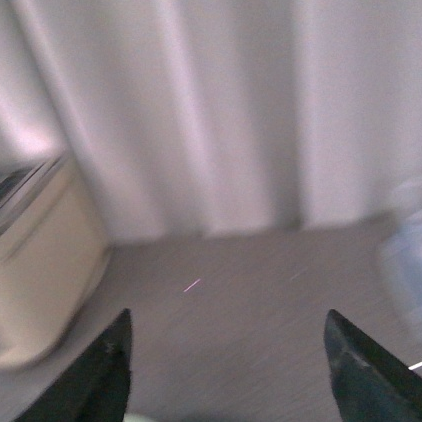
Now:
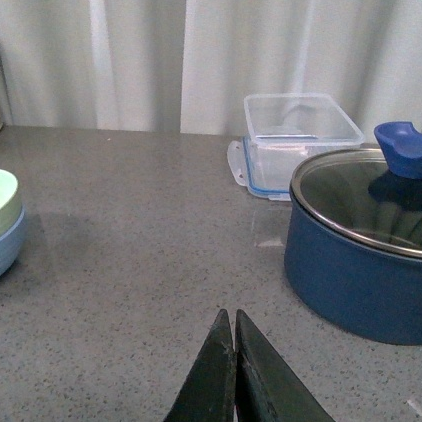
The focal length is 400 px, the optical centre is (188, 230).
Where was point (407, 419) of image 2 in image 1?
out of view
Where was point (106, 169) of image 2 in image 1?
[240, 314]
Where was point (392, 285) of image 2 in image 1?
out of view
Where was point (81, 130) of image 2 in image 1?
[192, 239]
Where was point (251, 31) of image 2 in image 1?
[393, 101]
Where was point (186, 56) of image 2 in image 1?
[309, 147]
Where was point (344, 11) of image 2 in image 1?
out of view
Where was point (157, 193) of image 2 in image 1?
[318, 362]
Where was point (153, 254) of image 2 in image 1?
out of view
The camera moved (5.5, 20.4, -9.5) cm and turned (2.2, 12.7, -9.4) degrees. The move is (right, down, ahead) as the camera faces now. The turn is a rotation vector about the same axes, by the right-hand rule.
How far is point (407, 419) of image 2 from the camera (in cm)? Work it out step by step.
Same point in image 1: out of view, so can't triangulate
Estimated depth: about 24.4 cm
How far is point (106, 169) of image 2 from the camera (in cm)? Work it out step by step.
Same point in image 1: (240, 314)
Lens distortion: small
With the camera's turn undone = (240, 314) rotated by (-2.2, -12.7, 9.4) degrees = (136, 330)
Shift in y = 330 - 169 = 161 px
Pixels from centre = 330 - 230 = 100 px
Depth = (focal length * move down - pixels from centre * move ahead) / shift = (400 * 20.4 - 100 * (-9.5)) / 161 = (8160 - (-950)) / 161 = 9110 / 161 = 56.6 cm
